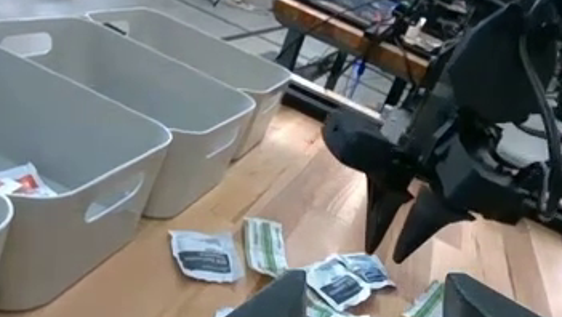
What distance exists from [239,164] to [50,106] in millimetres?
202

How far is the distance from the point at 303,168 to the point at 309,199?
0.070m

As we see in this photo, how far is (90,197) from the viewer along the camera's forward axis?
27.9 cm

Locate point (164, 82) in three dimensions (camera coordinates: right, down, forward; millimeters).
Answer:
(-108, -70, 508)

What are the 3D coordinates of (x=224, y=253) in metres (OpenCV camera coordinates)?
(-0.041, 0.072, 0.391)

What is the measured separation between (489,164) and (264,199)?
215mm

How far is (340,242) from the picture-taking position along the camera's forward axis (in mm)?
468

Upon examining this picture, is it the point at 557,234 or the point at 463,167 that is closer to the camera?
the point at 463,167

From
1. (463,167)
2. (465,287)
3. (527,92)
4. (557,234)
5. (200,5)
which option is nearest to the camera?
(465,287)

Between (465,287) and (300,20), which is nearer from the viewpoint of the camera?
(465,287)

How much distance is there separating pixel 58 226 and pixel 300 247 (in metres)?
0.220

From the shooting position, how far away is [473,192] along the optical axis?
36.6 cm

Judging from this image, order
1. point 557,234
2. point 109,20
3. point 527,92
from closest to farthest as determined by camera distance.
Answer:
1. point 527,92
2. point 109,20
3. point 557,234

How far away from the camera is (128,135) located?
37.1cm

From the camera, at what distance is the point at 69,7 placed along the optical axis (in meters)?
3.445

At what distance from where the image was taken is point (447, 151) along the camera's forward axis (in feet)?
1.273

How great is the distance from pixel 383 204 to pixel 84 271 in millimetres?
231

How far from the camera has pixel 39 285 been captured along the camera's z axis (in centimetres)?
28.1

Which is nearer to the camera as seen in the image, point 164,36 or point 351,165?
point 351,165

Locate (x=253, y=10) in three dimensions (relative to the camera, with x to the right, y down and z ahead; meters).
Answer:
(-0.192, -1.108, 4.096)

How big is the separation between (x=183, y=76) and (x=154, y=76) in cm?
3.1

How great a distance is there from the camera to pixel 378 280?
42.9cm

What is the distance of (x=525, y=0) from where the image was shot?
0.316m
